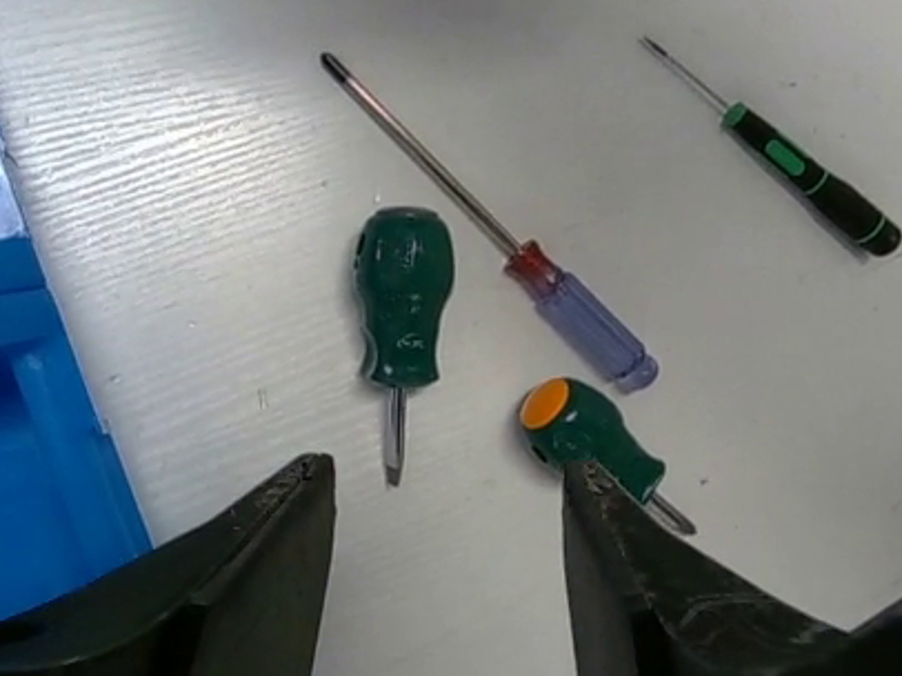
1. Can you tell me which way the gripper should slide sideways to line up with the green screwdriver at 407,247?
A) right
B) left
B)
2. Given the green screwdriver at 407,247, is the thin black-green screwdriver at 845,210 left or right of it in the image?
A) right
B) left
A)
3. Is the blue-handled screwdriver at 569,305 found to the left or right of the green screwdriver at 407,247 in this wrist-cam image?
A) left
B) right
B)
